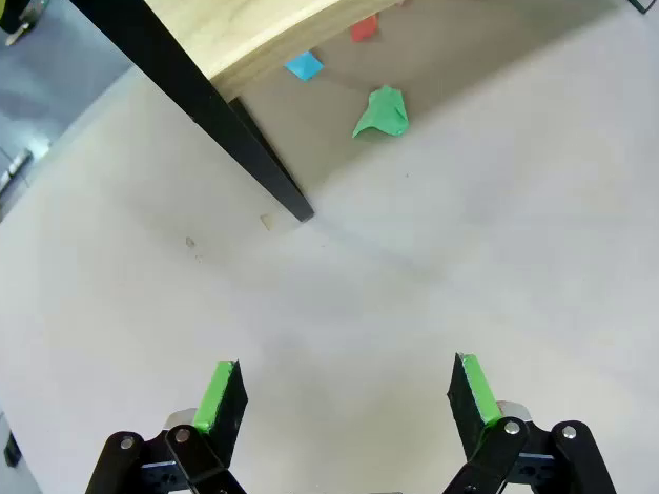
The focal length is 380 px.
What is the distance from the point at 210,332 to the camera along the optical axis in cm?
25.2

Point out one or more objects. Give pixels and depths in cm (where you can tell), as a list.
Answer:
- green scrap (383, 114): 25.2 cm
- blue scrap (304, 64)

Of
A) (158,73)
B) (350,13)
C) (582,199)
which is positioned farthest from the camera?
(582,199)

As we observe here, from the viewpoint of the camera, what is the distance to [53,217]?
0.958ft

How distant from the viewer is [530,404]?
0.213 metres

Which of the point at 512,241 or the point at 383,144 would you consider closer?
the point at 512,241

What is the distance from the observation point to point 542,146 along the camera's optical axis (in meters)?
0.236

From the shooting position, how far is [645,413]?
7.64 inches

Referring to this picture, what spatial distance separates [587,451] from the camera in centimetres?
7.2

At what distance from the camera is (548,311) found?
0.723 feet

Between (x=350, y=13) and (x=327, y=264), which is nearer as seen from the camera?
(x=350, y=13)

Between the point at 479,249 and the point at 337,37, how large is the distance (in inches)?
7.70

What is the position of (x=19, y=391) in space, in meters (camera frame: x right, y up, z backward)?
(-0.317, -0.145, -0.274)

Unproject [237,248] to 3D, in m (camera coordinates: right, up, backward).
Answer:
(-0.064, -0.001, -0.257)

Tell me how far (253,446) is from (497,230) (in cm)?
22.0

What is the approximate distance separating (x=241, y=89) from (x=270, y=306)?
0.166m

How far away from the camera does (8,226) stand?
0.995ft

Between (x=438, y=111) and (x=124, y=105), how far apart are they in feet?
0.883
